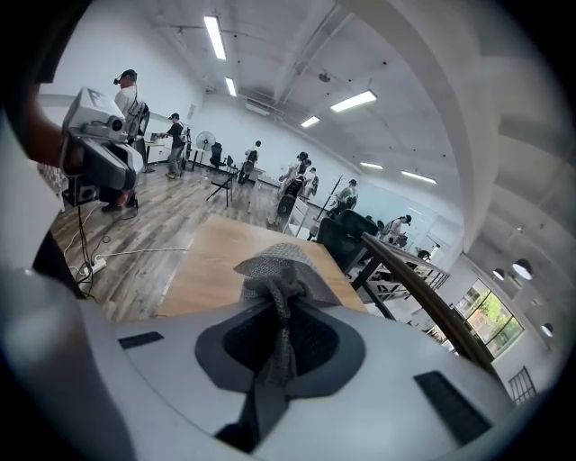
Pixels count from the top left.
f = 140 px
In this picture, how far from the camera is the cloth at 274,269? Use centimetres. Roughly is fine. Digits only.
10
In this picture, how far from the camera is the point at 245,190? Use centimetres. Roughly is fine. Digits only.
421
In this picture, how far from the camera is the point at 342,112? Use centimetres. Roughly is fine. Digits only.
335
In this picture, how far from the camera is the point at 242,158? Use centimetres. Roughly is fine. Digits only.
496
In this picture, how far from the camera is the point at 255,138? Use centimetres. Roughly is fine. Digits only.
472
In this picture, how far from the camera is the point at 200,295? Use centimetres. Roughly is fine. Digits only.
34
